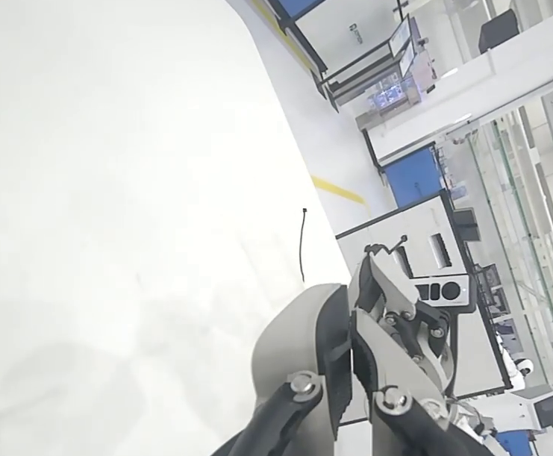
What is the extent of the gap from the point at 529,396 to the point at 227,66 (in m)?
3.06

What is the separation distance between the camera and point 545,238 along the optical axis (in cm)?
400.7

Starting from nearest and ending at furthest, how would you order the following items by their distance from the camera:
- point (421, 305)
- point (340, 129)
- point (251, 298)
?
point (421, 305) < point (251, 298) < point (340, 129)

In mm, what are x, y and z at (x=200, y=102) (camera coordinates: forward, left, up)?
(414, 73, 124)

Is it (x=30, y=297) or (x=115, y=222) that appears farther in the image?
(x=115, y=222)

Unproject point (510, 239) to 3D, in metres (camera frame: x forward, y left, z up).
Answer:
(4.249, -3.247, -0.091)

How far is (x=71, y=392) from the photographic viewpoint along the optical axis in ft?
0.56

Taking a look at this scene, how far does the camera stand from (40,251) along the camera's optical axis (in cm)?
20.1

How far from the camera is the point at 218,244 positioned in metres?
0.32

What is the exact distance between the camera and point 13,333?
17.0 cm

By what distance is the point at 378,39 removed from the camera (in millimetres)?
3374

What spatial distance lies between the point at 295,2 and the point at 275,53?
483 millimetres

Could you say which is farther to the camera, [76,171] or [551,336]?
[551,336]

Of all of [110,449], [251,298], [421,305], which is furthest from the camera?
[251,298]

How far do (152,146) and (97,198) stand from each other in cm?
8.4

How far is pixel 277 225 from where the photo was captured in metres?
0.44

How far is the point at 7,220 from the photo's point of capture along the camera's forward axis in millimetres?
198

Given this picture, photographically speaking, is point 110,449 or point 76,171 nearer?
point 110,449

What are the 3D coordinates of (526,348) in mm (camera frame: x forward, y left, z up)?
(4006, -3572, -1648)

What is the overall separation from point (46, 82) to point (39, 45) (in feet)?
0.09

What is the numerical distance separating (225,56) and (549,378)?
5.59m

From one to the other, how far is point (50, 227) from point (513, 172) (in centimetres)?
527.1

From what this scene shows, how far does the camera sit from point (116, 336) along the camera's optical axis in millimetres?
205
